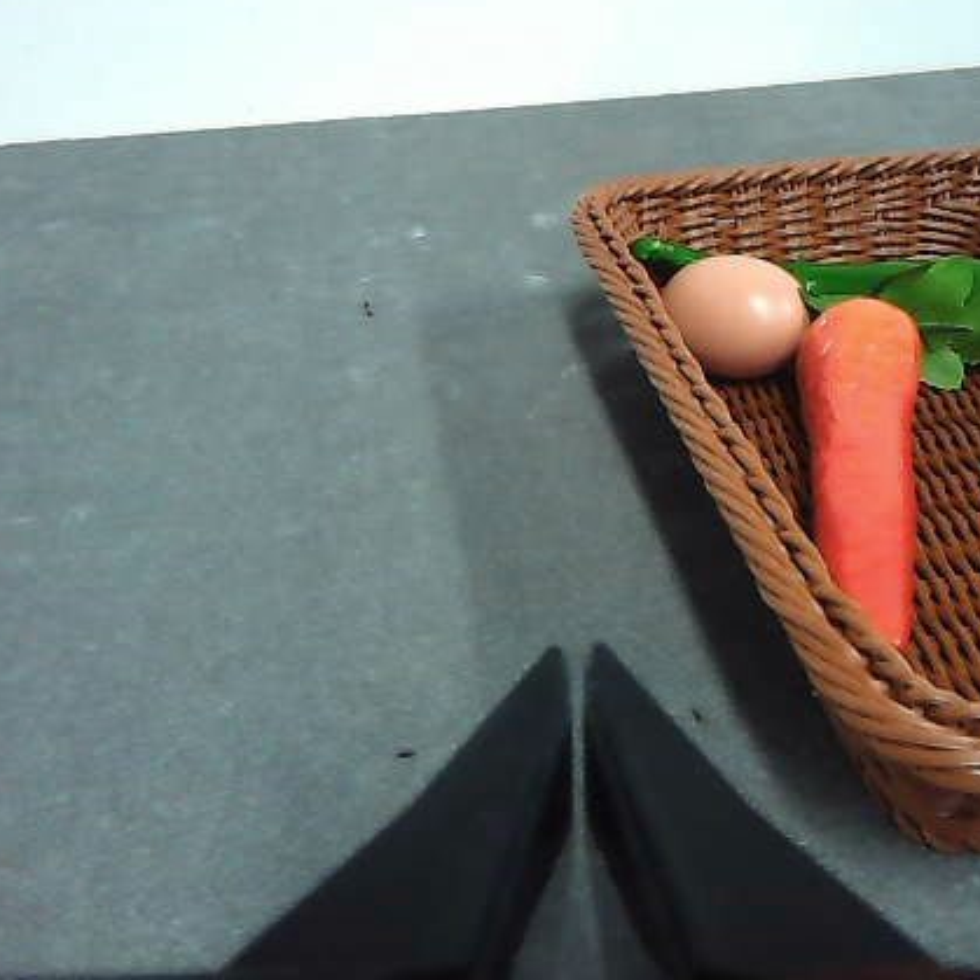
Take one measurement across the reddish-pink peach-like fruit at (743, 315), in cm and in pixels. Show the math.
Real size ≈ 4.8 cm
Edge pixels: (709, 257), (775, 370)
Apparent size = √((775 - 709)² + (370 - 257)²) = 131 px
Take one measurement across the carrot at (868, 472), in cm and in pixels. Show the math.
Real size ≈ 2.8 cm
Edge pixels: (812, 471), (912, 474)
Apparent size = √((912 - 812)² + (474 - 471)²) = 100 px
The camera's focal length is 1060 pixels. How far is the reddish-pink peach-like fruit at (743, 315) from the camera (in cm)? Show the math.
Depth = focal length × real size / apparent size = 1060 × 4.8 / 131 = 38.8 cm
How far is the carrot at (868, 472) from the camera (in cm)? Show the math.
Depth = focal length × real size / apparent size = 1060 × 2.8 / 100 = 29.7 cm
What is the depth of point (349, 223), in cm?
56.2
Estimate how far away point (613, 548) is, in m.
0.332
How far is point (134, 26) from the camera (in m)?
0.651
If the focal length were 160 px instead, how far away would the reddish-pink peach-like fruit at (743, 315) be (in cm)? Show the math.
Depth = focal length × real size / apparent size = 160 × 4.8 / 131 = 5.9 cm
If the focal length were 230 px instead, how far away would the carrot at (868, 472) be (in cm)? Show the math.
Depth = focal length × real size / apparent size = 230 × 2.8 / 100 = 6.4 cm
